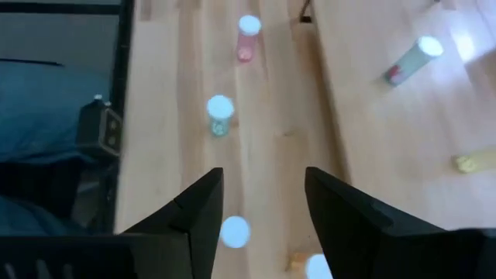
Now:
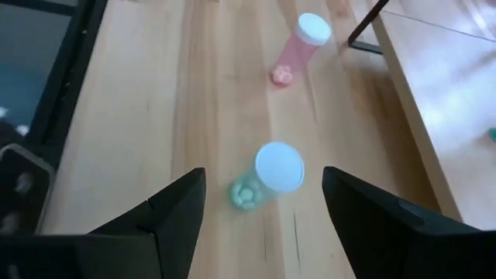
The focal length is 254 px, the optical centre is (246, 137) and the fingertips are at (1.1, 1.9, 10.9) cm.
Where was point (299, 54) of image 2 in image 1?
[246, 41]
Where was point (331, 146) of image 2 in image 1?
[277, 98]
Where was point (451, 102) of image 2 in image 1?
[358, 57]
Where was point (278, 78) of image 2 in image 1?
[240, 56]
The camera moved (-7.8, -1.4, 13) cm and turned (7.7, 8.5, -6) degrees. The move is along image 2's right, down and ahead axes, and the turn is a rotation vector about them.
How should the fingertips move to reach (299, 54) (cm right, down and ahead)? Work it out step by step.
Match in image 1: (246, 41)
Lens distortion: small
With the camera's turn undone = (246, 41) rotated by (-7.7, -8.5, 6) degrees = (217, 76)
Parallax in x = 217 - 299 = -82 px
Pixels from centre = 217 - 246 = -29 px
Depth = (focal length * move right - pixels from centre * move ahead) / parallax = (254 * (-7.8) - (-29) * 13) / (-82) = (-1981.2 - (-377)) / (-82) = -1604.2 / (-82) = 19.6 cm
Right of the camera = (x - centre x) * depth / focal length = (299 - 246) * 19.6 / 254 = 4.1 cm
Down from the camera = (y - centre y) * depth / focal length = (54 - 137) * 19.6 / 254 = -6.4 cm
From the fingertips = (right, down, depth) - fingertips = (4.1, -6.4, 19.6) - (1.1, 1.9, 10.9) = (3.0, -8.3, 8.7) cm
Would the fingertips close on that exact spot? no
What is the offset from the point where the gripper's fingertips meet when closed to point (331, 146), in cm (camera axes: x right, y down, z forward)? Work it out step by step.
Match in image 1: (277, 98)
Lens distortion: small
With the camera's turn undone = (277, 98) rotated by (-7.7, -8.5, 6) degrees = (241, 134)
Parallax in x = 241 - 331 = -90 px
Pixels from centre = 241 - 246 = -5 px
Depth = (focal length * move right - pixels from centre * move ahead) / parallax = (254 * (-7.8) - (-5) * 13) / (-90) = (-1981.2 - (-65)) / (-90) = -1916.2 / (-90) = 21.3 cm
Right of the camera = (x - centre x) * depth / focal length = (331 - 246) * 21.3 / 254 = 7.1 cm
Down from the camera = (y - centre y) * depth / focal length = (146 - 137) * 21.3 / 254 = 0.8 cm
From the fingertips = (right, down, depth) - fingertips = (7.1, 0.8, 21.3) - (1.1, 1.9, 10.9) = (6.0, -1.1, 10.4) cm
Would the fingertips close on that exact spot? no
